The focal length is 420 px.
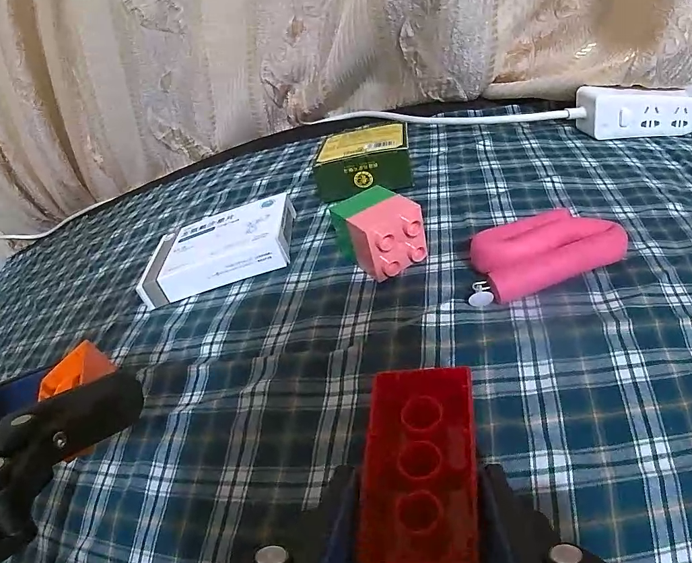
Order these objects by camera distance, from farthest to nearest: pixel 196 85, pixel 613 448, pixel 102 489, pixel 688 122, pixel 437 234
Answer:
1. pixel 196 85
2. pixel 688 122
3. pixel 437 234
4. pixel 102 489
5. pixel 613 448

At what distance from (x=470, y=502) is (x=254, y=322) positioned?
147mm

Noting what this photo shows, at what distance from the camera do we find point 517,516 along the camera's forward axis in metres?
0.079

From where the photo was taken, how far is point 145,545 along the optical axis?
5.02 inches

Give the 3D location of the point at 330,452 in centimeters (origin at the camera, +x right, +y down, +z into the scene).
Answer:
(-0.7, 6.0, 14.0)

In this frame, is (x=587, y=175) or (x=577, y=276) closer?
(x=577, y=276)

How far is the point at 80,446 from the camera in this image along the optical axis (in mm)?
99

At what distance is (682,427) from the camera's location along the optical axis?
0.336 feet

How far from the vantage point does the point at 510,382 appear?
14.1 centimetres

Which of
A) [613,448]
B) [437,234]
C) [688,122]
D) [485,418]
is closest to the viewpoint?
[613,448]

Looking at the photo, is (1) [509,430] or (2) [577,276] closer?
(1) [509,430]

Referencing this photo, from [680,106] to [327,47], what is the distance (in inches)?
13.68

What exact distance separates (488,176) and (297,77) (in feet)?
0.866

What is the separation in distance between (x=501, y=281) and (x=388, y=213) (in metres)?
0.063

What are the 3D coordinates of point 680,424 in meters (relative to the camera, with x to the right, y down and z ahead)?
(0.116, 0.045, 0.104)

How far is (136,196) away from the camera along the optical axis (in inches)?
19.82

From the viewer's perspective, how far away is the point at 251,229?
0.828ft

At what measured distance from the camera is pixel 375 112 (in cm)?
42.4

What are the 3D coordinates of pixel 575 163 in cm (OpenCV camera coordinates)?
(16.2, -9.6, 26.5)

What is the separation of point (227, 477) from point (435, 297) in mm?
119

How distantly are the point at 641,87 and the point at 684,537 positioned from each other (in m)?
0.371

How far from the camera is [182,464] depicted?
0.154 m

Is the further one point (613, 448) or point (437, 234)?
point (437, 234)
